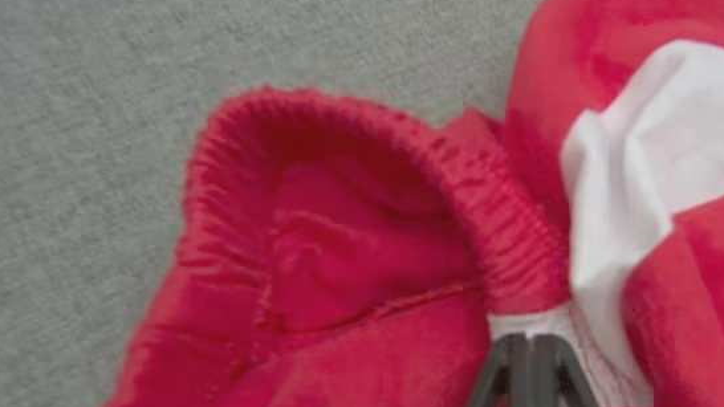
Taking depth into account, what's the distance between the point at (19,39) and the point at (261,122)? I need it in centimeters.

7.4 cm

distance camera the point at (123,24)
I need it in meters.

0.171 m

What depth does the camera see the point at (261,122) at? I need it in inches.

4.8 in

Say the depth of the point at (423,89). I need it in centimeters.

16.4 cm

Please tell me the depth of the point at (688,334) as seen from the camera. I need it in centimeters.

9.0 cm

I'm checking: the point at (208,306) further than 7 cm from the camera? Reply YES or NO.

YES

